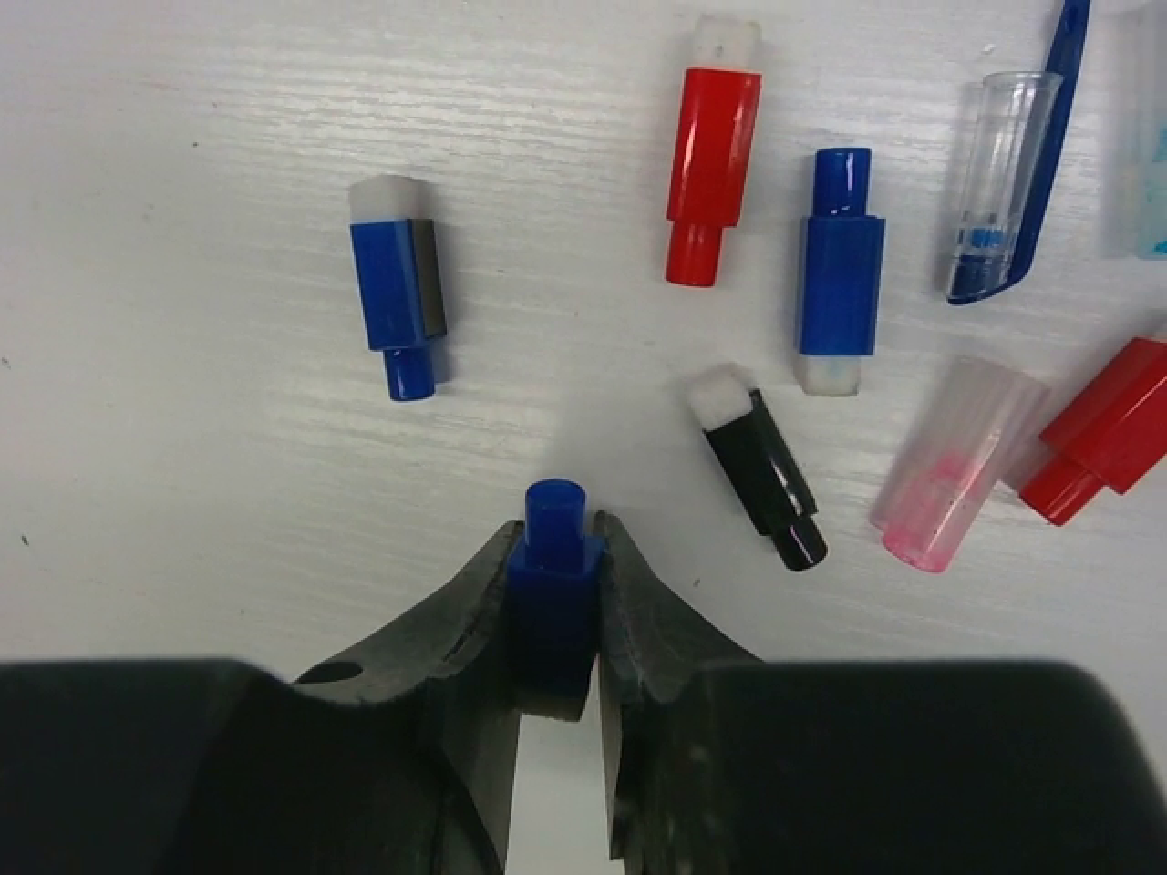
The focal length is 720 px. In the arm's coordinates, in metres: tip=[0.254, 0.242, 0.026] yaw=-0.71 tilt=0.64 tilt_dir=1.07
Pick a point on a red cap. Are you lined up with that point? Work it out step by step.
Red cap: at (1107, 438)
Where the gripper would land if lowered vertically: (562, 533)
Offset right in the picture ≈ 0.096 m
Offset up in the picture ≈ 0.025 m
Picture right, in the arm's axes = (cos(yaw), sin(yaw)) = (cos(-0.71), sin(-0.71)) = (0.758, -0.652)
Picture up, in the arm's axes = (-sin(yaw), cos(yaw)) = (0.652, 0.758)
Move = offset right × picture right + offset up × picture up = 0.096 × (0.758, -0.652) + 0.025 × (0.652, 0.758) = (0.089, -0.044) m
New position = tip + move = (0.254, 0.242) + (0.089, -0.044) = (0.343, 0.198) m
Length of the move = √(0.089² + (-0.044)²) = 0.099 m
Lined up (within 0.02 m)? 0.099 ≥ 0.02, so no
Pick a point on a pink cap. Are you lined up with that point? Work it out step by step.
Pink cap: at (961, 451)
Where the gripper would land if lowered vertically: (562, 533)
Offset right in the picture ≈ 0.074 m
Offset up in the picture ≈ 0.021 m
Picture right, in the arm's axes = (cos(yaw), sin(yaw)) = (cos(-0.71), sin(-0.71)) = (0.758, -0.652)
Picture up, in the arm's axes = (-sin(yaw), cos(yaw)) = (0.652, 0.758)
Move = offset right × picture right + offset up × picture up = 0.074 × (0.758, -0.652) + 0.021 × (0.652, 0.758) = (0.070, -0.032) m
New position = tip + move = (0.254, 0.242) + (0.070, -0.032) = (0.324, 0.210) m
Length of the move = √(0.070² + (-0.032)²) = 0.077 m
Lined up (within 0.02 m)? 0.077 ≥ 0.02, so no
